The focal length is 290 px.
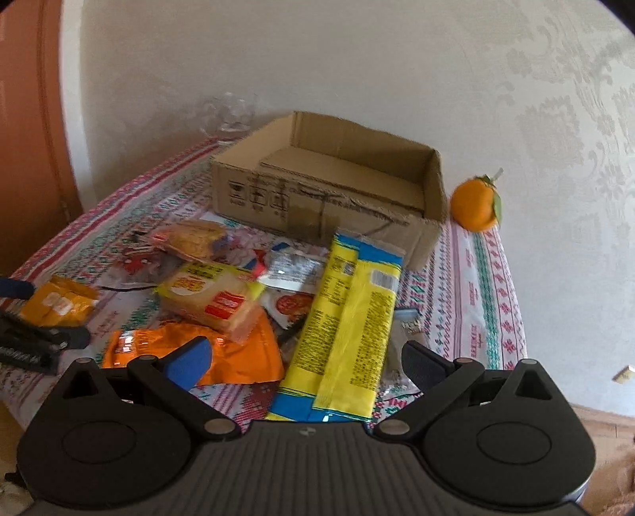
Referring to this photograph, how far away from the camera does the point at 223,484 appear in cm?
4.0

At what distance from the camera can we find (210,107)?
20.42 inches

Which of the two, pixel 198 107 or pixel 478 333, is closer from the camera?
pixel 478 333

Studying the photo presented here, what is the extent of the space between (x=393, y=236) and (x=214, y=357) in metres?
0.194

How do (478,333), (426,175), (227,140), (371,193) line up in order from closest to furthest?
(478,333)
(371,193)
(426,175)
(227,140)

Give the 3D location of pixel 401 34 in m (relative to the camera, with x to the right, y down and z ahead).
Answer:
(0.146, -0.374, 0.335)

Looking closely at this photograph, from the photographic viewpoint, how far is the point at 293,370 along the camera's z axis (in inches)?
7.66

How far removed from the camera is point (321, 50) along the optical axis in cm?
39.3

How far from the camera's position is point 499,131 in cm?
37.7

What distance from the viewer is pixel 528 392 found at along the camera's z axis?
0.229 feet

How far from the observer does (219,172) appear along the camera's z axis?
0.955 ft

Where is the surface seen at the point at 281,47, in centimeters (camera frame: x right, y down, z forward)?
(-4.7, -39.3, 40.6)

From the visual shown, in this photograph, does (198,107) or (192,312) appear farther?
(198,107)

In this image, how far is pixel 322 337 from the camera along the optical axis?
21.2 cm

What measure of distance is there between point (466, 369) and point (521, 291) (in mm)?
627

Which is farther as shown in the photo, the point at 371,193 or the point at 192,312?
the point at 371,193

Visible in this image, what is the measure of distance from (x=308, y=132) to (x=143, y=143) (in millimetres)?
463

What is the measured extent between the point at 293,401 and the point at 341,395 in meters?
0.032

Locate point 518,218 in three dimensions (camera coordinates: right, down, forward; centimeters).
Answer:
(40.0, -10.2, 45.2)

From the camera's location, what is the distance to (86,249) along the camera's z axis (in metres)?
0.266

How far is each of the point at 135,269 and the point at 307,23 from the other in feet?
1.517

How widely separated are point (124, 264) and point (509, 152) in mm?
572

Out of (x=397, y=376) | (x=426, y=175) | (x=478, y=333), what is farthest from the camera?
(x=426, y=175)
